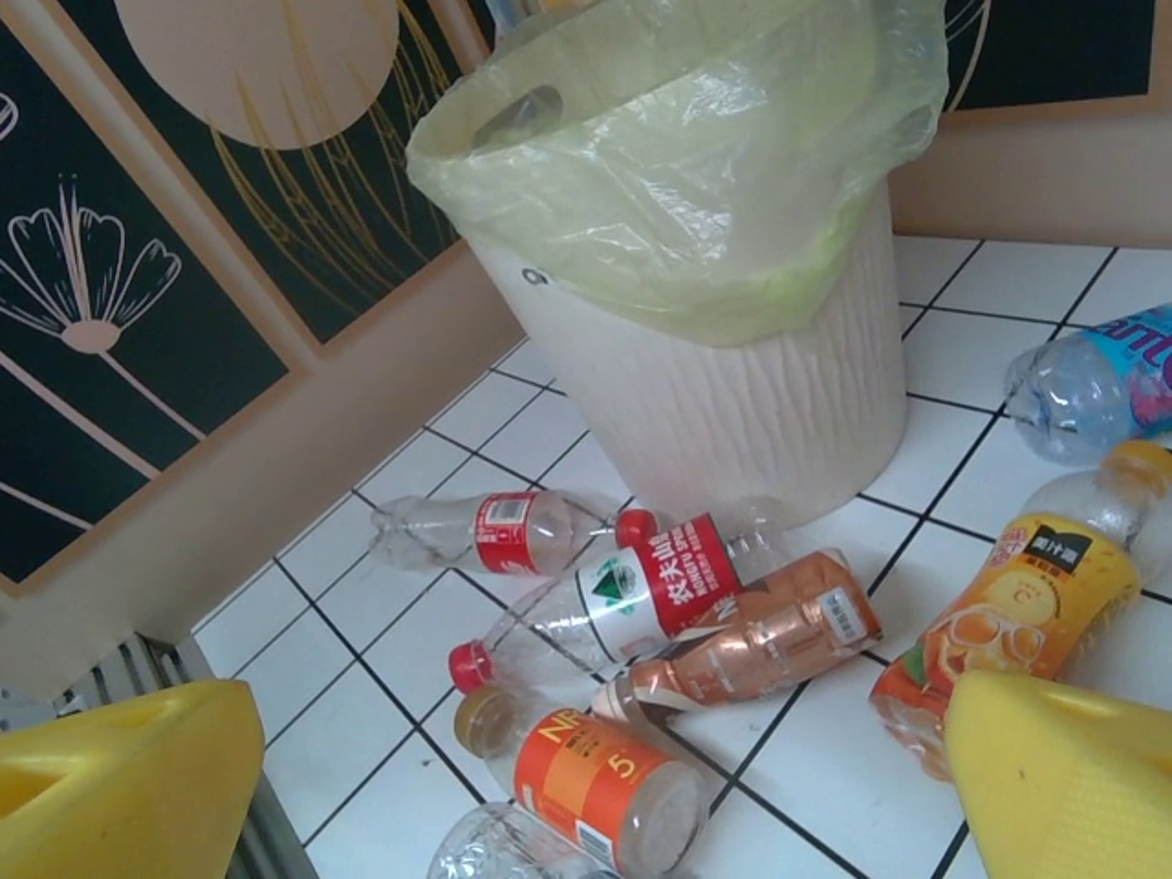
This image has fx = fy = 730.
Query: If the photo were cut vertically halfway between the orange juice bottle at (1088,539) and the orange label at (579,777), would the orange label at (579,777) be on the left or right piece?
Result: left
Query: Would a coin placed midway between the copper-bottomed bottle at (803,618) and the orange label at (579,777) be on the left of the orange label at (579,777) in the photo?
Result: no
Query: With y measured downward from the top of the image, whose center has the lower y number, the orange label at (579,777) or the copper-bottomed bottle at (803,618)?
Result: the copper-bottomed bottle
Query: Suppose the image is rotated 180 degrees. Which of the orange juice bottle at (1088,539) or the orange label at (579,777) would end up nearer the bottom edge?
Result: the orange juice bottle
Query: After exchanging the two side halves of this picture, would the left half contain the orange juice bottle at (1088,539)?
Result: yes
